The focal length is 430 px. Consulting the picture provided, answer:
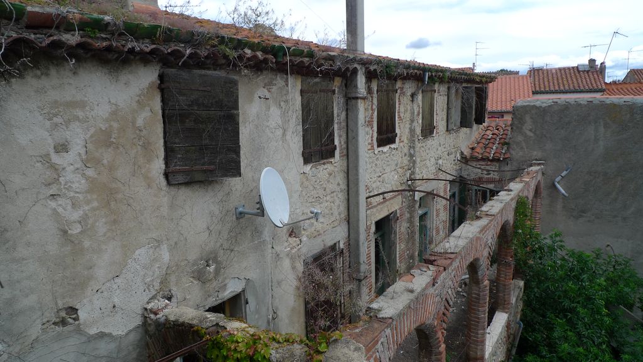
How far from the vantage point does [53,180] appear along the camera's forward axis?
337 cm

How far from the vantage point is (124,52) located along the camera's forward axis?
3.62 m

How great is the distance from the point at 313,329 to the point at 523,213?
538cm

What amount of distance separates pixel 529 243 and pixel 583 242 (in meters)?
3.07

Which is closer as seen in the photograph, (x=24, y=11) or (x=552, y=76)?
(x=24, y=11)

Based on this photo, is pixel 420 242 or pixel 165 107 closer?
pixel 165 107

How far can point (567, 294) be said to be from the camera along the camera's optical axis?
9.38 meters

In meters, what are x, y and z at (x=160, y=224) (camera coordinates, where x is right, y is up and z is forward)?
(-1.59, -0.43, 4.22)

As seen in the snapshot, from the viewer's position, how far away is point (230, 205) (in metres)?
4.99

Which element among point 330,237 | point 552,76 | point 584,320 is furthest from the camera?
point 552,76

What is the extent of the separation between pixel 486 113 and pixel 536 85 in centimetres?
1454

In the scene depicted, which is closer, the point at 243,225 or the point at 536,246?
the point at 243,225

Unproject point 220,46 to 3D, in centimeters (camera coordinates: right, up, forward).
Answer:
(-102, 136, 432)

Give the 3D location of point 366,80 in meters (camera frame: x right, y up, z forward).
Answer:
(0.79, 1.76, 7.49)

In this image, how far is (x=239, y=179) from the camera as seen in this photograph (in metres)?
5.09

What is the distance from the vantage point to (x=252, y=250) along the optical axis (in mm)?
5316

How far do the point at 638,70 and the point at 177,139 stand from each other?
40.2 metres

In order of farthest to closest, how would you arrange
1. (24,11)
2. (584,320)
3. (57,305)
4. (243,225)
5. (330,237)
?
(584,320), (330,237), (243,225), (57,305), (24,11)

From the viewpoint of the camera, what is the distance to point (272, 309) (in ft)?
18.9

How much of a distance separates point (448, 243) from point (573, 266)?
556 cm

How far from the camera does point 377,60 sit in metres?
6.99

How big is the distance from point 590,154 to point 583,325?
4.83 m

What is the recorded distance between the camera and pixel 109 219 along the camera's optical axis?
3.78m
